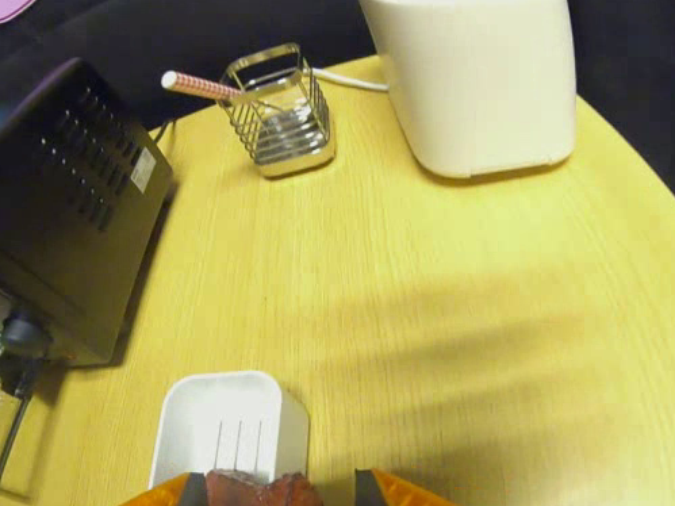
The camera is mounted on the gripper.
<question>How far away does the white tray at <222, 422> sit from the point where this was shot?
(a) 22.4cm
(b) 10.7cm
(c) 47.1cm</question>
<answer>(a) 22.4cm</answer>
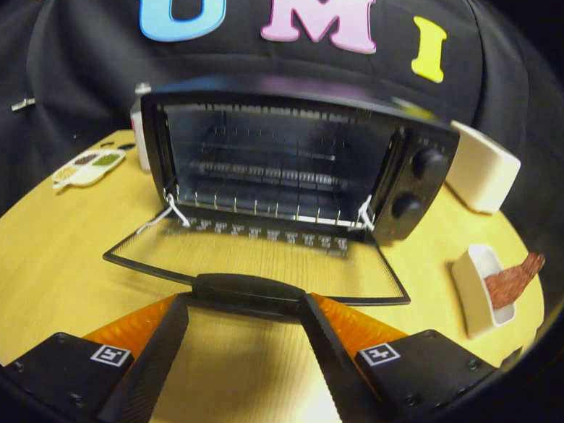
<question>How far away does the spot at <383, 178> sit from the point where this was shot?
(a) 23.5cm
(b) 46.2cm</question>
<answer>(a) 23.5cm</answer>
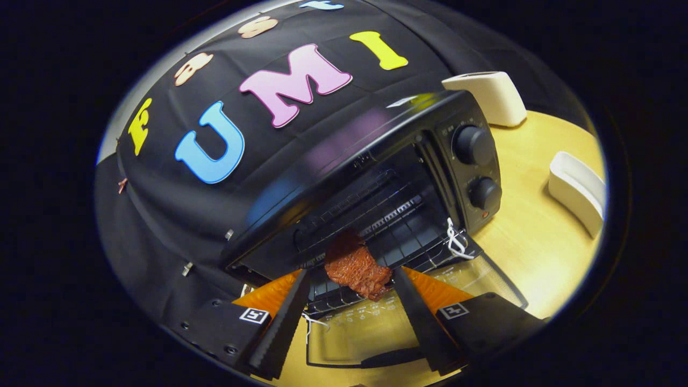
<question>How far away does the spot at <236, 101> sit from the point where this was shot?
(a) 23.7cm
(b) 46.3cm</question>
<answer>(b) 46.3cm</answer>
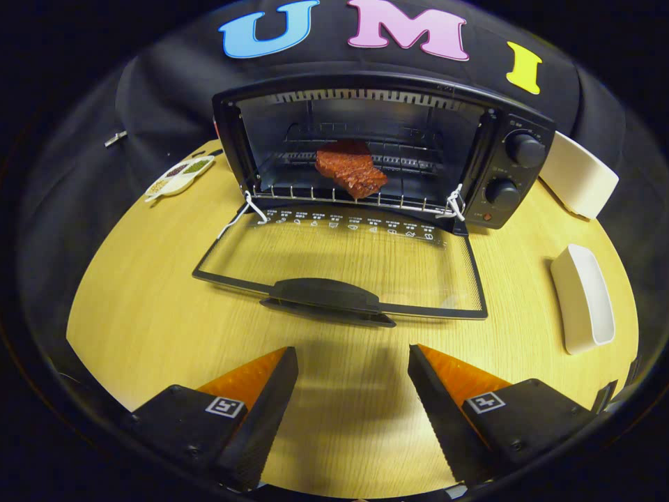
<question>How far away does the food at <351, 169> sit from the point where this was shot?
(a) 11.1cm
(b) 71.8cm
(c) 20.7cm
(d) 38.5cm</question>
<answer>(c) 20.7cm</answer>
